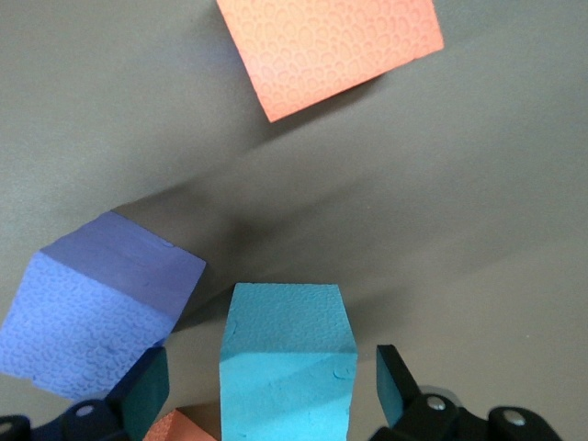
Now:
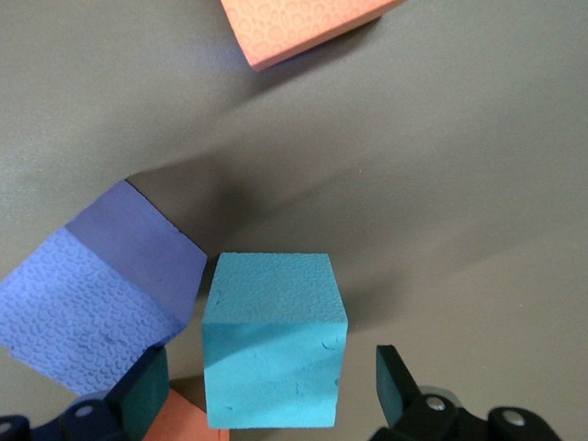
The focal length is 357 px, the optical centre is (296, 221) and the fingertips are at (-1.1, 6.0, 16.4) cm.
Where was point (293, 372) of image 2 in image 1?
[305, 401]
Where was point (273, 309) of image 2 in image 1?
[287, 339]
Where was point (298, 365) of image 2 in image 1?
[310, 394]
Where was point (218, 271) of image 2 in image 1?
[234, 301]
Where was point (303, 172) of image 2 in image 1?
[311, 203]
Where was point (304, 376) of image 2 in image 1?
[316, 405]
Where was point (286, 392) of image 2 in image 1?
[298, 421]
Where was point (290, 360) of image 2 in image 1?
[303, 389]
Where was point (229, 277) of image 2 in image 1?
[244, 307]
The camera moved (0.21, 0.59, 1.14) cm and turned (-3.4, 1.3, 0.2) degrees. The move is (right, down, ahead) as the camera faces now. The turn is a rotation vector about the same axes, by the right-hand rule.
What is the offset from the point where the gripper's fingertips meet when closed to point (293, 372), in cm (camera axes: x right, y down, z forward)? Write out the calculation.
Match in image 1: (305, 401)
Lens distortion: small
Corrected for the turn = (305, 401) rotated by (3.4, -1.3, -0.2) degrees = (297, 375)
Disparity in x = 297 - 293 = 4 px, too small to triangulate
Estimated depth ~ 14.9 cm
Right of the camera = (x - centre x) * depth / focal length = (293 - 296) * 14.9 / 357 = -0.1 cm
Down from the camera = (y - centre y) * depth / focal length = (372 - 221) * 14.9 / 357 = 6.3 cm
From the fingertips = (right, down, depth) - fingertips = (-0.1, 6.3, 14.9) - (-1.1, 6.0, 16.4) = (1.0, 0.3, -1.5) cm
Between the fingers? yes
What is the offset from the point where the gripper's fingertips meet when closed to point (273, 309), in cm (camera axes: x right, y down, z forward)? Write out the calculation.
Match in image 1: (287, 339)
Lens distortion: small
Corrected for the turn = (287, 339) rotated by (3.4, -1.3, -0.2) degrees = (279, 316)
Disparity in y = 316 - 309 = 7 px, too small to triangulate
Estimated depth ~ 14.8 cm
Right of the camera = (x - centre x) * depth / focal length = (273 - 296) * 14.8 / 357 = -1.0 cm
Down from the camera = (y - centre y) * depth / focal length = (309 - 221) * 14.8 / 357 = 3.6 cm
From the fingertips = (right, down, depth) - fingertips = (-1.0, 3.6, 14.8) - (-1.1, 6.0, 16.4) = (0.1, -2.4, -1.6) cm
Between the fingers? no
